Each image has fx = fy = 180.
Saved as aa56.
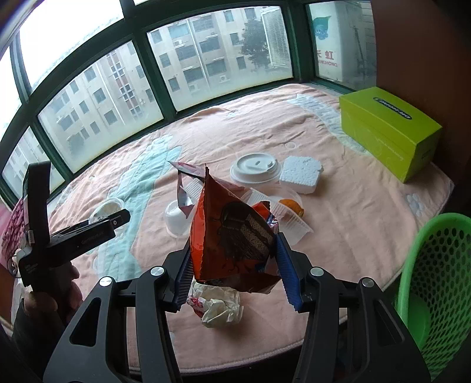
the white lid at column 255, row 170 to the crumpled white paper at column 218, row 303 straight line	21.1 cm
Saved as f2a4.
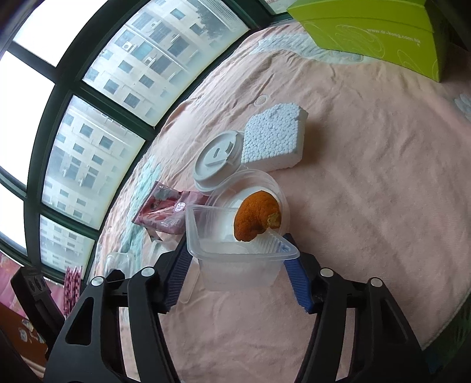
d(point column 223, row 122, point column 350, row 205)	23.7 cm
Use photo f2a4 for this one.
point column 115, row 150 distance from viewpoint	59.1 cm
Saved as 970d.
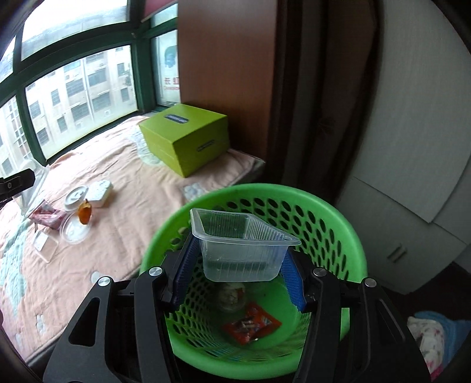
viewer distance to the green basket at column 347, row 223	19.9 cm
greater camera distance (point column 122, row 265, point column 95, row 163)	point column 95, row 163
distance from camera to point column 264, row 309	31.6 cm
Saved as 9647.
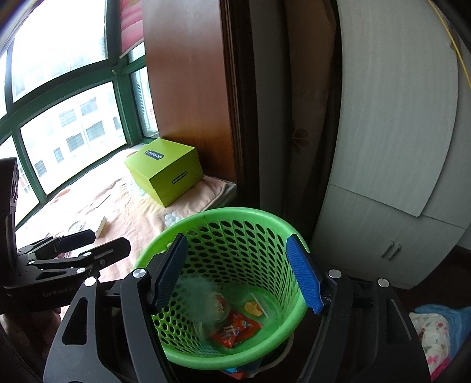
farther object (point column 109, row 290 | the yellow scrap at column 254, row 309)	the yellow scrap at column 254, row 309
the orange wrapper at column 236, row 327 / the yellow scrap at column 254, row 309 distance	6.3 cm
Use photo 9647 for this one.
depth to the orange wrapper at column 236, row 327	30.8 cm
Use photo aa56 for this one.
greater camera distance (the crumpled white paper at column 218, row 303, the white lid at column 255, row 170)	the white lid
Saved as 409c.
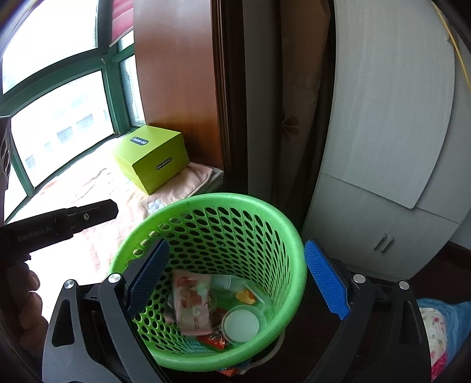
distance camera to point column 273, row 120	59.2 cm
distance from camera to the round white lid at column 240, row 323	30.2 cm
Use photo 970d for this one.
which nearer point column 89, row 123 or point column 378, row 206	point column 378, row 206
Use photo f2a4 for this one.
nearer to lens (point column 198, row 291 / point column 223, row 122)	point column 198, row 291
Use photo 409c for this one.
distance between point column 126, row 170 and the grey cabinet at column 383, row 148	67.5 cm
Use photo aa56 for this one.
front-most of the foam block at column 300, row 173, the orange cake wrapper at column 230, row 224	the orange cake wrapper
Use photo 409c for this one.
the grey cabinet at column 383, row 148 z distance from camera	36.6 cm
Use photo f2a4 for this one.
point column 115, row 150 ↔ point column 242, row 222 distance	69.8 cm
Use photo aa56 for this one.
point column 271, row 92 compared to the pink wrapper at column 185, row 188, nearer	the pink wrapper at column 185, row 188
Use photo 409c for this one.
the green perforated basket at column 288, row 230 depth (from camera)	21.3 cm
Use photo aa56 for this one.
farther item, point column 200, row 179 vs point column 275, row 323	point column 200, row 179
